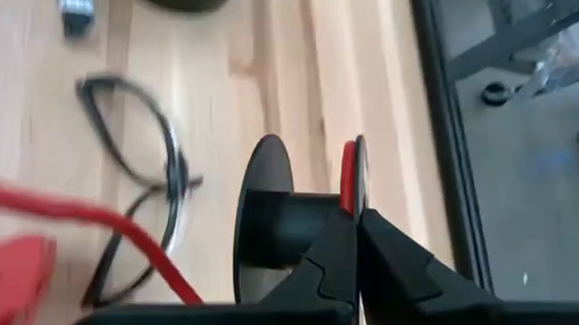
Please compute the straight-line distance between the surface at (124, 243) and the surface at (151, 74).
12.1 cm.
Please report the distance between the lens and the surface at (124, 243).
24.5 cm.
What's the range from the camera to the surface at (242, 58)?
31.8 cm.
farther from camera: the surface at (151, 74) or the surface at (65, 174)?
The surface at (151, 74).
